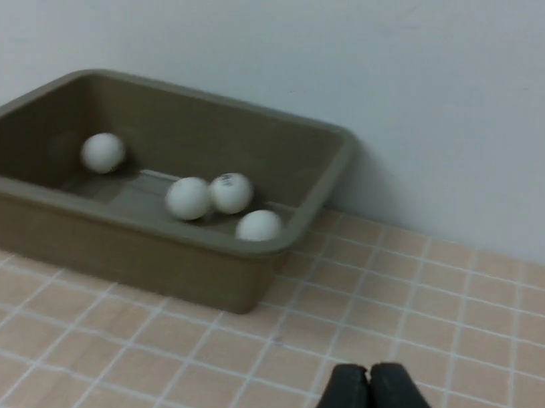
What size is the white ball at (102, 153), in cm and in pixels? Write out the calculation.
Physical size ≈ 4.0 cm
Edges: (102, 133), (102, 173)
Size in pixels = 173 - 133 = 40 px
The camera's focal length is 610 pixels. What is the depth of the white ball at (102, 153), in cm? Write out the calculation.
Distance from the camera = focal length * physical size / size in pixels = 610 * 4.0 / 40 = 61.0 cm
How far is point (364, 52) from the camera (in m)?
0.55
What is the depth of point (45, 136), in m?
0.57
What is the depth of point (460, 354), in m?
0.49
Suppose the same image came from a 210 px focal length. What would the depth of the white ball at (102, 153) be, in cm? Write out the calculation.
Distance from the camera = focal length * physical size / size in pixels = 210 * 4.0 / 40 = 21.0 cm
